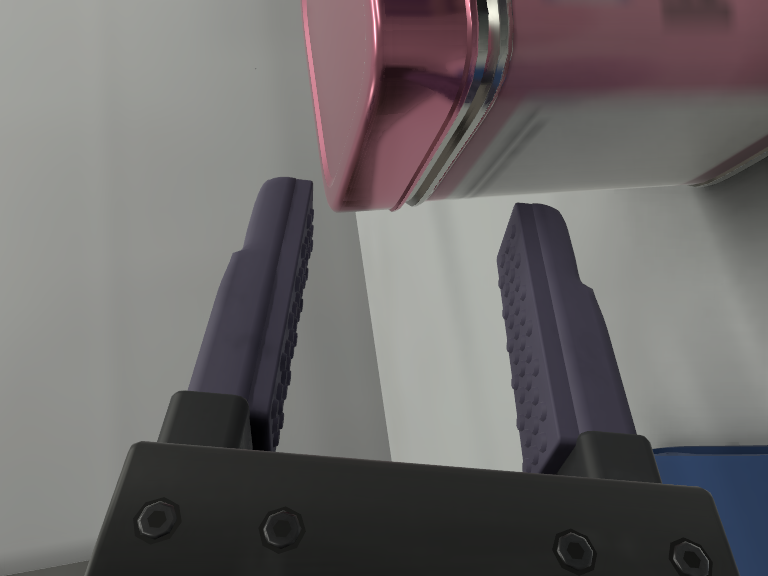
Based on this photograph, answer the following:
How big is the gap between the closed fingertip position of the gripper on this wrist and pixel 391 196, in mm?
22

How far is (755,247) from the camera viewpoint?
17.0 centimetres

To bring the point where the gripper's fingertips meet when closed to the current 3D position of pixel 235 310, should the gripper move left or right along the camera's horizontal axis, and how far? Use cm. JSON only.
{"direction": "left", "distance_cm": 2.9}

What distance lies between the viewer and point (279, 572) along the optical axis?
2.40 inches

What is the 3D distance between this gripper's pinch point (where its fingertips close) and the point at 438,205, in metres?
0.302

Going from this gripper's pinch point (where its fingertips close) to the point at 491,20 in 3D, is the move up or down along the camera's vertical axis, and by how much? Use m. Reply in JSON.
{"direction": "up", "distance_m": 0.031}

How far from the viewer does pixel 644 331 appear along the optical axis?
0.220m

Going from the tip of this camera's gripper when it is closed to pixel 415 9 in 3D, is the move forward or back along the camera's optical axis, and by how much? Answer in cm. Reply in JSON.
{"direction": "back", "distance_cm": 3.0}

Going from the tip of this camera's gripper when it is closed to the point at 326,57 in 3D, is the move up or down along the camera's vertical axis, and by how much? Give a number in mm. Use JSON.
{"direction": "up", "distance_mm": 42}

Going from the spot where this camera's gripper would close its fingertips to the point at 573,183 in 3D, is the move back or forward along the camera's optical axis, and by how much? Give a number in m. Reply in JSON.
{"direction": "forward", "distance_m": 0.034}

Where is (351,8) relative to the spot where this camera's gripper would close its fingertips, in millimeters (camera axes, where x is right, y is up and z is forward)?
(-12, 39, -13)

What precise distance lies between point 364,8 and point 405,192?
0.051 meters

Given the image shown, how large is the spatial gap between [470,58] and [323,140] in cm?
7.0

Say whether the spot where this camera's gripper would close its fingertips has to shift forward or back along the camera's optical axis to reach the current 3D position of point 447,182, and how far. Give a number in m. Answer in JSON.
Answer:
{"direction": "forward", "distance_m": 0.020}

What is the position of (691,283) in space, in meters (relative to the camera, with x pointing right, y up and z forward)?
(0.099, 0.001, 0.195)

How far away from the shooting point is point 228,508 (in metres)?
0.065

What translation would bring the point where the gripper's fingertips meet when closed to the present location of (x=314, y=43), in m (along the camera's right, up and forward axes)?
(-0.024, 0.052, 0.035)

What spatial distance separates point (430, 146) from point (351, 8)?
3.1cm

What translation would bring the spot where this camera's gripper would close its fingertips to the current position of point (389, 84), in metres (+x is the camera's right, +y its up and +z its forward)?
(-0.005, 0.020, -0.026)

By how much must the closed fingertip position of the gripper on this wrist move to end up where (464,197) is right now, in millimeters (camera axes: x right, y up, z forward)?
(16, 10, 34)
